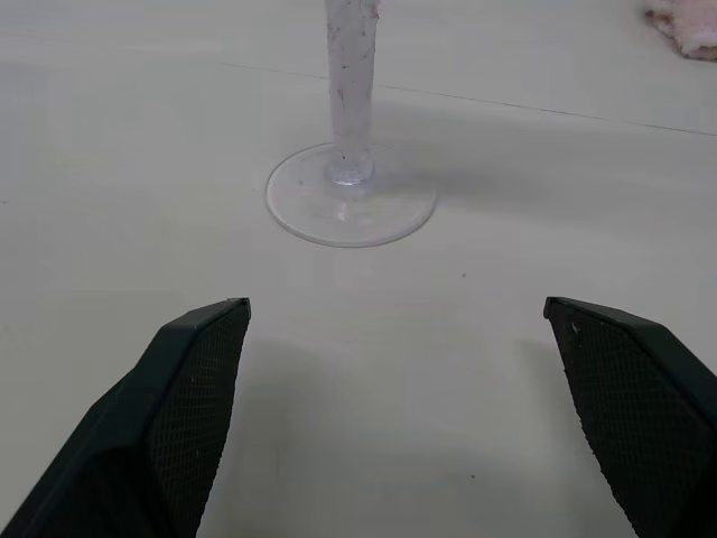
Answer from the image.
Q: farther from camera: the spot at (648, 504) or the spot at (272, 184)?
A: spot at (272, 184)
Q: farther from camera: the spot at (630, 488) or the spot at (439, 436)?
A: spot at (439, 436)
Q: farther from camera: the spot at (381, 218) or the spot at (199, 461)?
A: spot at (381, 218)
